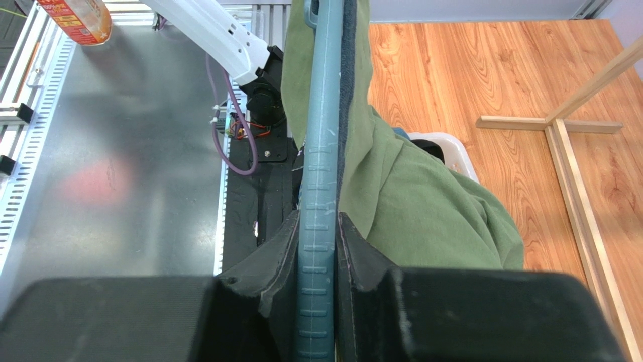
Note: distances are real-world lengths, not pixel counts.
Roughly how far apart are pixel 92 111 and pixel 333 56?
676 mm

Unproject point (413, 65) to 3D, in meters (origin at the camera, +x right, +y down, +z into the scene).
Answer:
(0.206, -0.246, 0.694)

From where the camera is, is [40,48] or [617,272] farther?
[40,48]

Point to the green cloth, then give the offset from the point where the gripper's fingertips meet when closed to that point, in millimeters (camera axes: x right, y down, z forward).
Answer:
[422,211], offset (114, 17, 200)

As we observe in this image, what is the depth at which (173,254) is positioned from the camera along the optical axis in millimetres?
528

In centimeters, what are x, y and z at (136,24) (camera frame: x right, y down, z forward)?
(-40.9, -35.1, 72.6)

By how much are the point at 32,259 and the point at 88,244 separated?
0.088 metres

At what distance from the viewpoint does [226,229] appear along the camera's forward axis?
54.3 centimetres

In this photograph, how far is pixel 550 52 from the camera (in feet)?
2.348

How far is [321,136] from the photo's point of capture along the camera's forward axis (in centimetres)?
12.3

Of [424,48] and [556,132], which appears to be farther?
[424,48]

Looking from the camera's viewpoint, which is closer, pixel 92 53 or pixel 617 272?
pixel 617 272

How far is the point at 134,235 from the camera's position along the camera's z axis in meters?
0.539

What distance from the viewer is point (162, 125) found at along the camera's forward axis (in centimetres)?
62.3

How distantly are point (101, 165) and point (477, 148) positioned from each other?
70.4 centimetres

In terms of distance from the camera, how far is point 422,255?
1.073 feet

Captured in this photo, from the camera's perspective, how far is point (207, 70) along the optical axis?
67.5 cm

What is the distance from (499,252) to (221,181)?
0.442 meters
